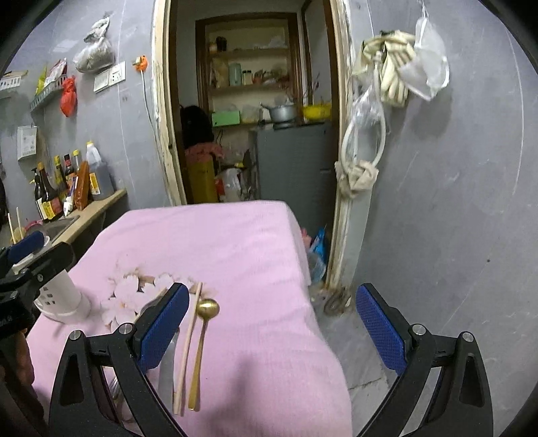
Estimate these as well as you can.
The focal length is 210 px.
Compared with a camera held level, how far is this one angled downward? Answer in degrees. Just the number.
28
